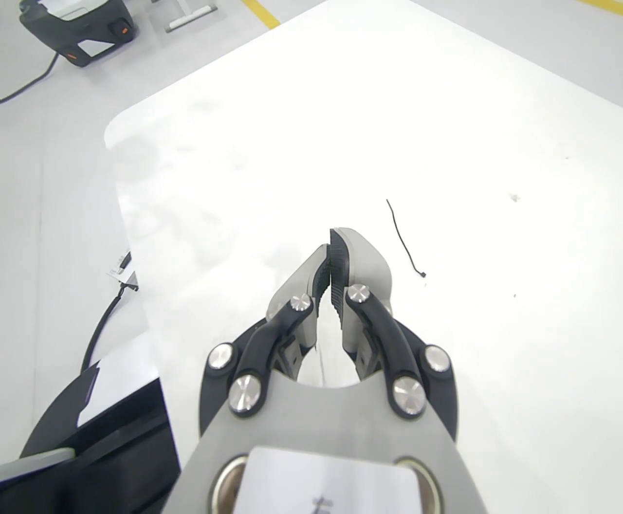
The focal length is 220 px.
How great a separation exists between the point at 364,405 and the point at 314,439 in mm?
15

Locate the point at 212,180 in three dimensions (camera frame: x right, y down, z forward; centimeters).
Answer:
(-16.7, -8.5, 30.8)

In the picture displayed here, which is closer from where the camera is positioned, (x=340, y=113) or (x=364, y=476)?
(x=364, y=476)

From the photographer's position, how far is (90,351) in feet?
3.070

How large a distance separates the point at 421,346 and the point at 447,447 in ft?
0.090

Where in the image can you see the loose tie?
[401,239]

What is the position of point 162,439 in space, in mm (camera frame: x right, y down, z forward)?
(-375, 444, 483)

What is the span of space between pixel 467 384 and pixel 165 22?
319.6 cm

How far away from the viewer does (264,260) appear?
25.2 centimetres

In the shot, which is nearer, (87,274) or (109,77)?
(87,274)

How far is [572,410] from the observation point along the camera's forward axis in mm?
167

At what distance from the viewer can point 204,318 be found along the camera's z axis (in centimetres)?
23.7

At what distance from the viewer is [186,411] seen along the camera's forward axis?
20.6cm

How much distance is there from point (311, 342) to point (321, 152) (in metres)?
0.266

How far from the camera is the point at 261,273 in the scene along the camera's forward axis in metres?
0.247

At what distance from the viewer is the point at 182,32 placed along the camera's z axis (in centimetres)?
185.7

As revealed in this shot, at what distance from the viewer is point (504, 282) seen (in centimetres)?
20.6

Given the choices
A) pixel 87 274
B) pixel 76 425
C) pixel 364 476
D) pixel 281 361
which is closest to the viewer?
pixel 364 476
